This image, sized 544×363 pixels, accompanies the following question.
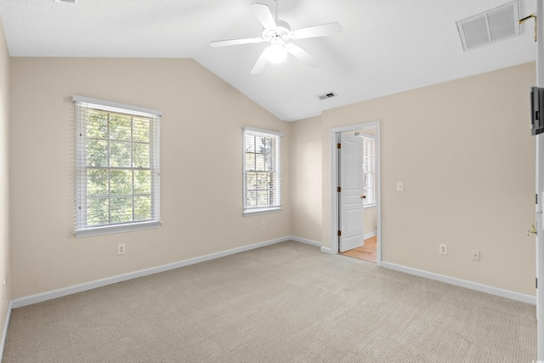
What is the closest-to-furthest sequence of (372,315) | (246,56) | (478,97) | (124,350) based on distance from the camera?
(124,350), (372,315), (478,97), (246,56)

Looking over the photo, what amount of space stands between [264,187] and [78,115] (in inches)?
118

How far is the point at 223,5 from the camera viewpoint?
264cm

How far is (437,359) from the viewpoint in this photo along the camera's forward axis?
1.89m

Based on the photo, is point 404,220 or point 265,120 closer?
point 404,220

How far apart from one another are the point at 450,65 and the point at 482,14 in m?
0.69

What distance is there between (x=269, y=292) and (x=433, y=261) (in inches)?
80.8

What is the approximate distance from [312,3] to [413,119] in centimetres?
192

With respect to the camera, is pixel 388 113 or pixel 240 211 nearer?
pixel 388 113

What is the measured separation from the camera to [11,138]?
2.63 metres

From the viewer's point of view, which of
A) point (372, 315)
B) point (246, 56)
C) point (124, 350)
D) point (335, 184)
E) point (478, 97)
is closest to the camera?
point (124, 350)

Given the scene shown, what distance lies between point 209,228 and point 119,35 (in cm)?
266

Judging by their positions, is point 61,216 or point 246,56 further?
point 246,56

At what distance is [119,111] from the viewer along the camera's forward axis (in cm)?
329

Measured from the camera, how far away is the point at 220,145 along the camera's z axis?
4297 millimetres

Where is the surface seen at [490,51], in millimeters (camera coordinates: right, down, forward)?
(2164, -1286, 2697)

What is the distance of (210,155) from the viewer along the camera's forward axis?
164 inches

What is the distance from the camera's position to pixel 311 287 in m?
3.11

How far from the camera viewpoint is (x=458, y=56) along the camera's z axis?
284cm

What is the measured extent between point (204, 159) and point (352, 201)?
2597 mm

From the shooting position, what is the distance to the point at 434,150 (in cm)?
333

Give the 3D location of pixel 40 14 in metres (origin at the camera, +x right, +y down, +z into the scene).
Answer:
(-1.76, -1.27, 2.07)

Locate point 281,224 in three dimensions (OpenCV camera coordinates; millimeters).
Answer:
(190, 842, 5301)
